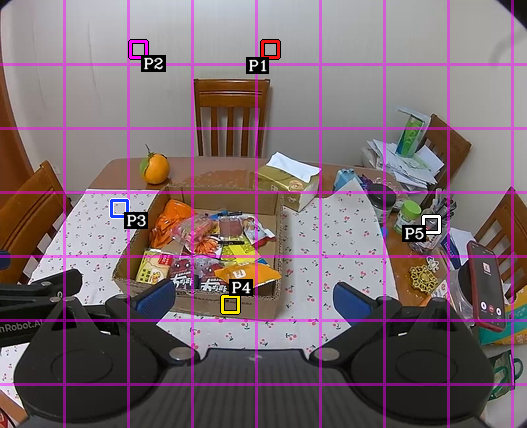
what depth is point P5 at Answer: 42.6 centimeters.
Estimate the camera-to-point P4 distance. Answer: 33.2 centimeters.
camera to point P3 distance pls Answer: 54.2 centimeters.
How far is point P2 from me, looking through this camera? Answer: 93.5 centimeters.
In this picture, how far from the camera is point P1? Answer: 97.5 centimeters.
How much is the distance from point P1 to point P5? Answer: 106.5 centimeters.
